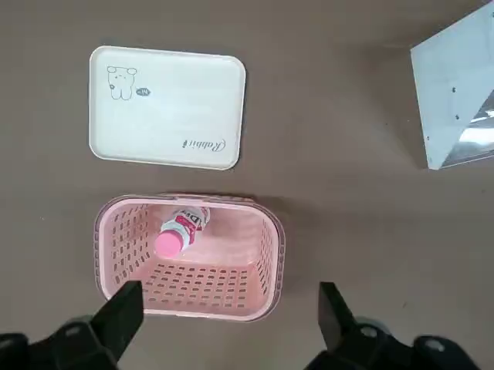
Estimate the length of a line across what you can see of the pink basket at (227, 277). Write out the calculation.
Real size: about 29.7 cm
Edges: (95, 248), (282, 263)
Apparent size = sqrt((282 - 95)^2 + (263 - 248)^2) = 188 px
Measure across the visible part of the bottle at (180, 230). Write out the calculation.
Real size: about 5.1 cm
Edges: (170, 220), (193, 242)
Apparent size = sqrt((193 - 170)^2 + (242 - 220)^2) = 32 px
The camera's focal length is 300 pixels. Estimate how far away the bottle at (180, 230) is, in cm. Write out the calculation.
Depth = focal length * real size / apparent size = 300 * 5.1 / 32 = 47.8 cm
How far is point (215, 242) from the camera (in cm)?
64.2
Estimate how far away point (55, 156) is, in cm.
62.4
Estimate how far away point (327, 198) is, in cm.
62.2
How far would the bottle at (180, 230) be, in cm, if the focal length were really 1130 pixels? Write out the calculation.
Depth = focal length * real size / apparent size = 1130 * 5.1 / 32 = 180.1 cm
